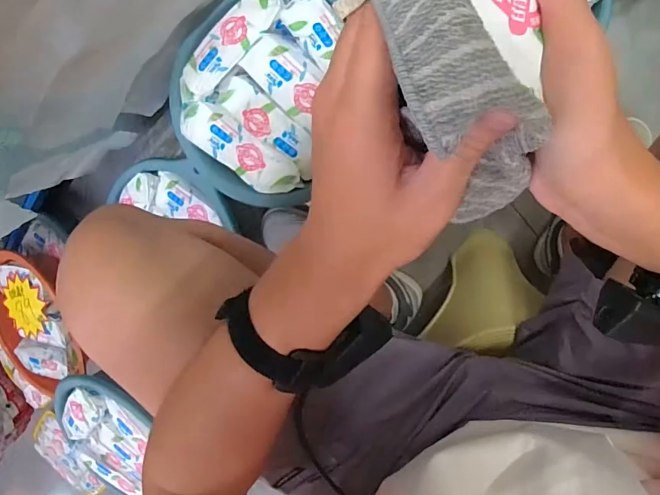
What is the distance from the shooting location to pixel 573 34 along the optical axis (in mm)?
148

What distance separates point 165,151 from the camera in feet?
2.548

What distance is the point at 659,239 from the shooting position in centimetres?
18.0

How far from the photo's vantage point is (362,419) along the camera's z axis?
0.402m

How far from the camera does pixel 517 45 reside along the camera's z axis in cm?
15.3

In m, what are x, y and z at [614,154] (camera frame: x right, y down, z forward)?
(0.115, -0.037, 0.164)

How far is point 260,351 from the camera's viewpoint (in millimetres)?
270

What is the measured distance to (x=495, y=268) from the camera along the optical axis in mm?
621

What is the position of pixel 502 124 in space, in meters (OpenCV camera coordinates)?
(0.063, -0.045, 0.160)

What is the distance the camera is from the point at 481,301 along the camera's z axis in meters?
0.590

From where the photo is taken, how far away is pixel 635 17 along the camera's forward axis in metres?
0.564

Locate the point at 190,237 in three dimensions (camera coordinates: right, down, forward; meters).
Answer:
(-0.112, -0.005, 0.363)
